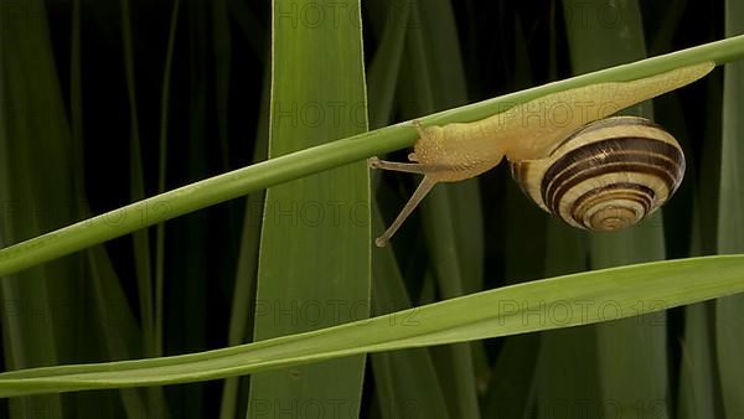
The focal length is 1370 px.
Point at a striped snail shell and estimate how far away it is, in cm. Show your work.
Position in the image: (605, 174)
Opposite edges: (523, 190), (683, 158)
Span in the image = √((683 − 523)² + (190 − 158)²) = 163 px
True span ≈ 2.0 cm
Depth = focal length × true span ÷ span in the image = 1370 × 2.0 ÷ 163 = 16.8 cm
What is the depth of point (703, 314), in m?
0.216
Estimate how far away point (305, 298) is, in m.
0.158
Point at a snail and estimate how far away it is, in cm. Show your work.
Position in the image: (563, 151)
Opposite edges: (372, 166), (677, 144)
Span in the image = √((677 − 372)² + (166 − 144)²) = 306 px
True span ≈ 3.8 cm
Depth = focal length × true span ÷ span in the image = 1370 × 3.8 ÷ 306 = 17.0 cm
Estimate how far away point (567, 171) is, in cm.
17.4
